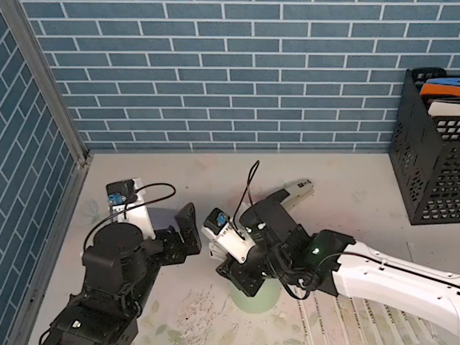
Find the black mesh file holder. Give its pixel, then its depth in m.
(440, 175), 0.941 m
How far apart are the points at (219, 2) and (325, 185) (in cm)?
50.9
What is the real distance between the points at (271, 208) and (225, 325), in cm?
39.8
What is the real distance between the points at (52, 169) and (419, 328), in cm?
95.8
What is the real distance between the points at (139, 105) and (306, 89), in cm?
43.4
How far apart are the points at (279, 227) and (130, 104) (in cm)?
70.6
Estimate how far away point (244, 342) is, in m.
0.90
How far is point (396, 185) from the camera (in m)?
1.17
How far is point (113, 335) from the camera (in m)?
0.52
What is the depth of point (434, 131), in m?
0.93
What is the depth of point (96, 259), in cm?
50.7
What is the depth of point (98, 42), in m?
1.01
